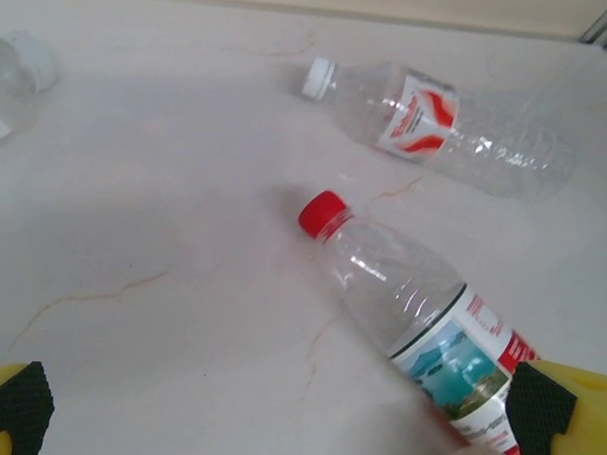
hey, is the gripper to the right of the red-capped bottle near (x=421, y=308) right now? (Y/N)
N
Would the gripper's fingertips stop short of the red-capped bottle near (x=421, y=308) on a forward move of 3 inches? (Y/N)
Y
